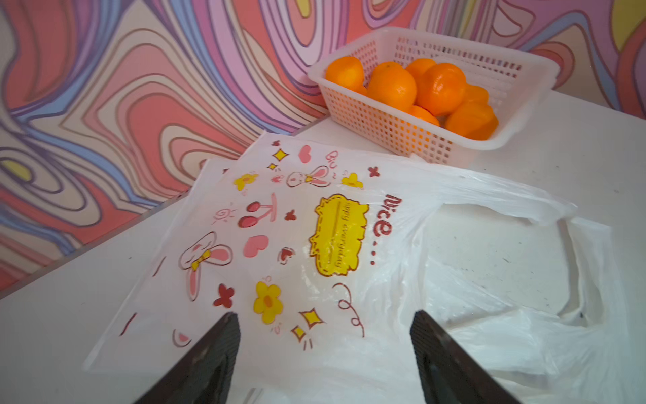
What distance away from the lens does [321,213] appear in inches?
11.60

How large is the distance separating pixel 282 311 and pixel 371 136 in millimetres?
333

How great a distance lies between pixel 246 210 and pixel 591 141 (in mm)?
591

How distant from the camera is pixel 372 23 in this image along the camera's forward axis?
51.0 cm

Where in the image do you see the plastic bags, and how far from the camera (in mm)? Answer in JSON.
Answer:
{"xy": [280, 228], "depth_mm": 288}

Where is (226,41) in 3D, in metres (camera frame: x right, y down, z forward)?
(-0.158, -0.239, 0.367)

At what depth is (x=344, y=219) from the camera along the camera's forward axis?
0.950 ft

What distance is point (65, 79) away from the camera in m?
0.286

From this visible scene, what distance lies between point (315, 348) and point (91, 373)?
27.5 cm

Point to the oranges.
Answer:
(419, 90)

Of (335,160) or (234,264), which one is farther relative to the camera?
(335,160)

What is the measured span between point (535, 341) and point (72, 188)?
0.635 meters

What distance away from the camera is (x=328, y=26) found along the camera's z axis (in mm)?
456

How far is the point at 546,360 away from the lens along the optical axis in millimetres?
221

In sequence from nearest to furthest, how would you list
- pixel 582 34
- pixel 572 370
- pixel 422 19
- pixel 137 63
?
1. pixel 572 370
2. pixel 137 63
3. pixel 582 34
4. pixel 422 19

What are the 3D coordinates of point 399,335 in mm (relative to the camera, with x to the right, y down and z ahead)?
(78, 133, 234)

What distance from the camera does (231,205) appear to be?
32.4 cm

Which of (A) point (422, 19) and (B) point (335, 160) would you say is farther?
(A) point (422, 19)

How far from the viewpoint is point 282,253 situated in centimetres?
26.8
